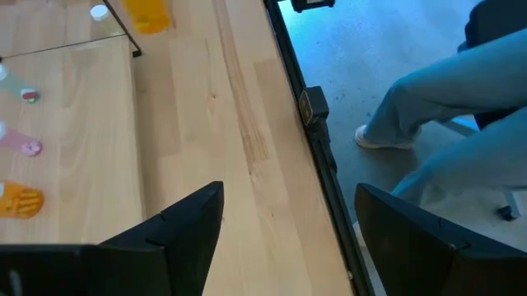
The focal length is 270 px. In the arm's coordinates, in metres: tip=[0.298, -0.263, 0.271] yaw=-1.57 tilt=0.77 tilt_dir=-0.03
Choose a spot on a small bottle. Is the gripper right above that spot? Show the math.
Small bottle: at (13, 85)
Spot straight below the gripper: (269, 248)
Gap right in the picture ≈ -0.351 m
Gap up in the picture ≈ 0.204 m
Picture right, in the arm's axes = (cos(yaw), sin(yaw)) = (cos(-1.57), sin(-1.57)) = (0.001, -1.000)
Picture up, in the arm's axes = (-sin(yaw), cos(yaw)) = (1.000, 0.001)
Move = gap right · picture right + gap up · picture up = -0.351 · (0.001, -1.000) + 0.204 · (1.000, 0.001) = (0.204, 0.351) m
New position = tip + move = (0.298, -0.263) + (0.204, 0.351) = (0.502, 0.088) m
Length of the move = √(0.204² + 0.351²) = 0.406 m
Lined up (within 0.02 m)? 0.406 ≥ 0.02, so no
